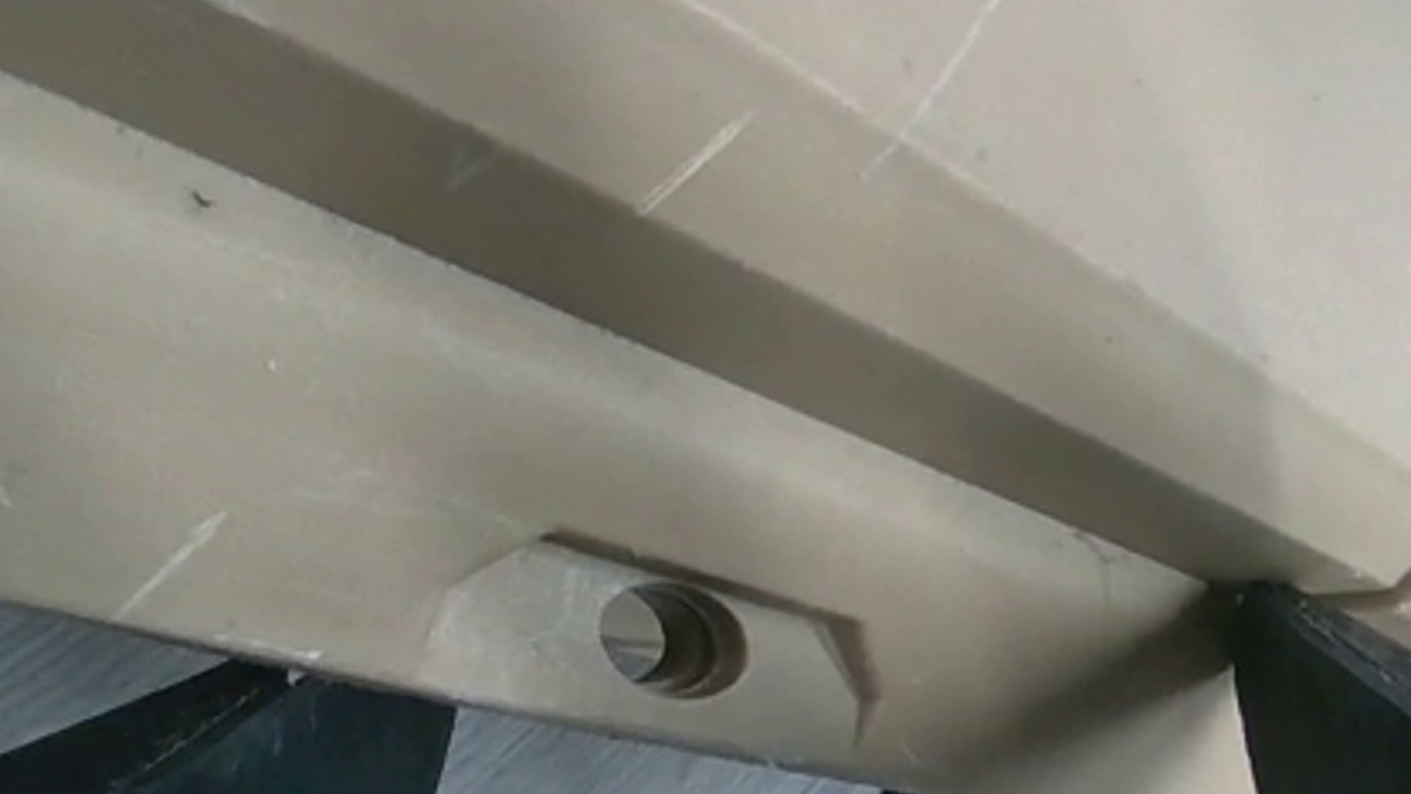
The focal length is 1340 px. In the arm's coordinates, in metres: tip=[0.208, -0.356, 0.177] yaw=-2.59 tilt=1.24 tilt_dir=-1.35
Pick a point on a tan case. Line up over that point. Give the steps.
Tan case: at (937, 157)
Going straight down, the gripper lands at: (846, 602)
Error right in the picture ≈ -0.044 m (measured in the arm's xy plane; from this camera angle, the point appears right of the landing spot)
Error up in the picture ≈ 0.020 m
Picture right, in the arm's axes = (cos(yaw), sin(yaw)) = (cos(-2.59), sin(-2.59)) = (-0.852, -0.524)
Picture up, in the arm's axes = (-sin(yaw), cos(yaw)) = (0.524, -0.852)
Move = error right × picture right + error up × picture up = -0.044 × (-0.852, -0.524) + 0.020 × (0.524, -0.852) = (0.048, 0.006) m
Goal = tip + move = (0.208, -0.356) + (0.048, 0.006) = (0.256, -0.350) m
Length of the move = √(0.048² + 0.006²) = 0.048 m
Lined up before the move (within 0.02 m)? 0.048 ≥ 0.02, so no
